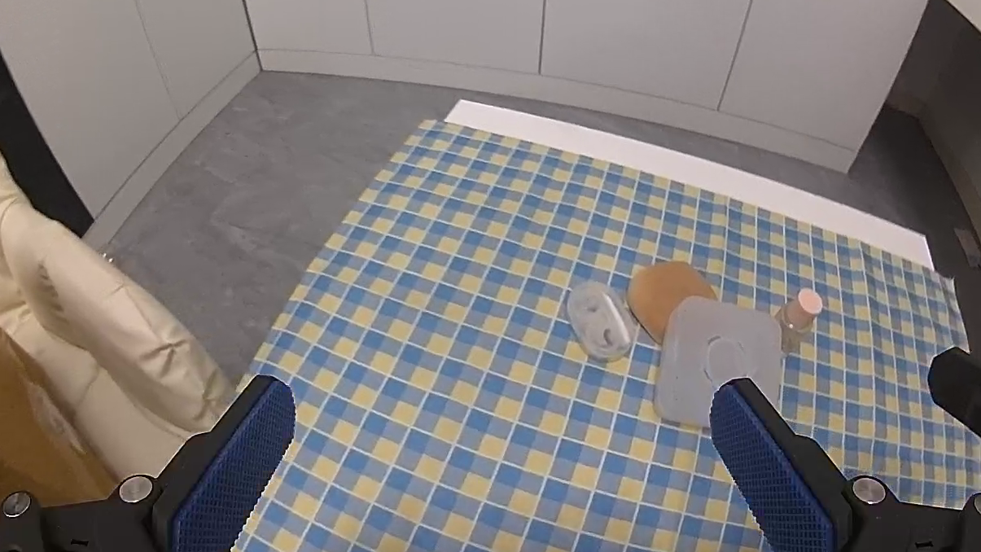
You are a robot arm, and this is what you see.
How wide do my fingers need to spread to hold the small grey oval case @ <601, 319>? Say it as you would aloud. -> Four centimetres
How long is the small grey oval case @ <601, 319>? Say it as you would aloud. -> Six centimetres
Camera-to-small grey oval case @ <601, 319> range? Say it as you would aloud. -> Thirty-three centimetres
Say the depth of the cream padded armchair. Say it as you would aloud. -> Twenty-eight centimetres
